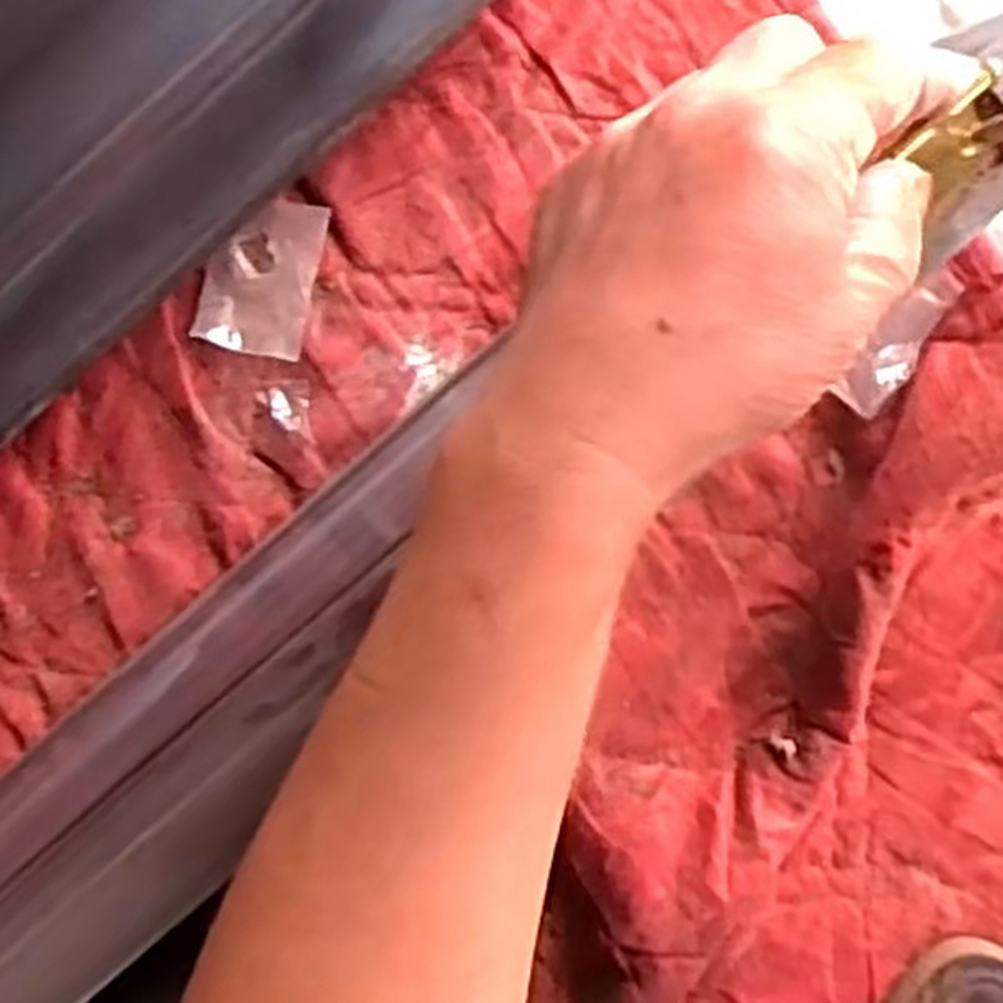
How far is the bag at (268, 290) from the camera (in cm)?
63.7
